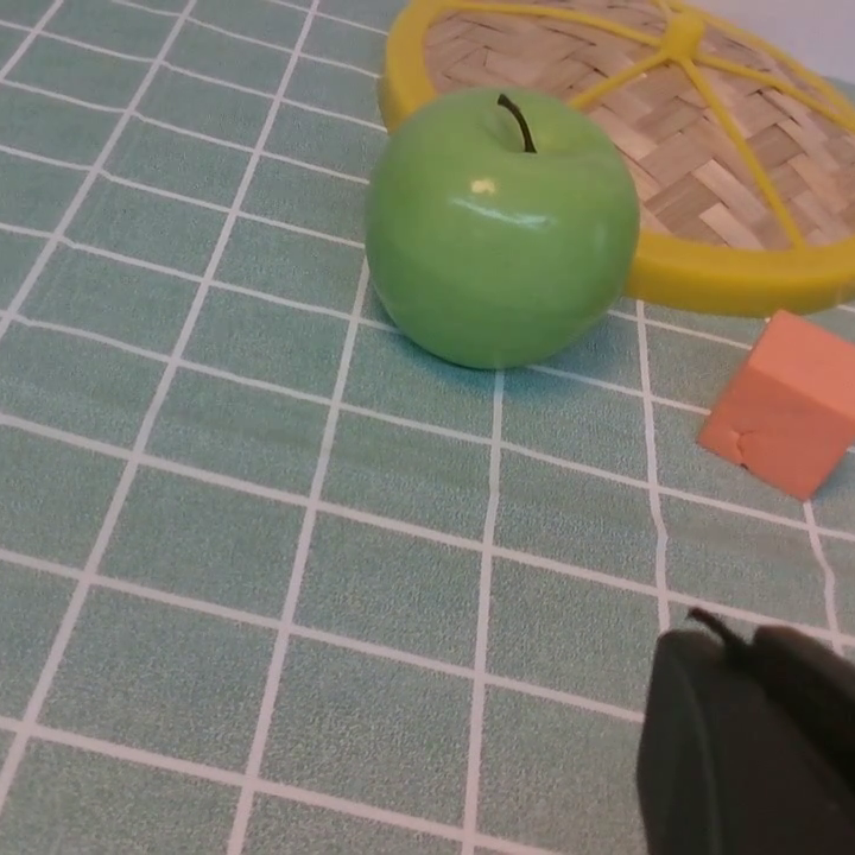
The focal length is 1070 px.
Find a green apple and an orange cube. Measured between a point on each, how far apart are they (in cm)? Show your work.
Green apple: at (501, 232), depth: about 28.5 cm
Orange cube: at (792, 404), depth: about 30.5 cm
Gap across the image: about 9.7 cm
Depth gap = 30.5 - 28.5 = 2.0 cm
Straight-line distance = sqrt(gap across the image^2 + depth gap^2) = sqrt(9.7^2 + 2.0^2) = 9.9 cm
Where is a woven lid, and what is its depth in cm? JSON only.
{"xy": [739, 154], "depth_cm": 40.3}
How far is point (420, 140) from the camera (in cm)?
29.7
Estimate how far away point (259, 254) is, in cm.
35.1
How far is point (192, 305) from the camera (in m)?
0.33
